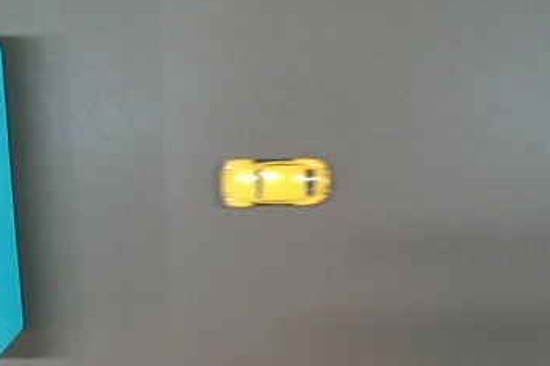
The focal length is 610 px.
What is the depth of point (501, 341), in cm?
64.9
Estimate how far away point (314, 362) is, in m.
0.659
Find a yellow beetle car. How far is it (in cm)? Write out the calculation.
Location: (251, 180)
Edge pixels: (219, 184), (331, 181)
Size in the image = √((331 - 219)² + (184 - 181)²) = 112 px
True size ≈ 11.3 cm
Depth = focal length · true size / size in the image = 610 · 11.3 / 112 = 61.5 cm
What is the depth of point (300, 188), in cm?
60.8
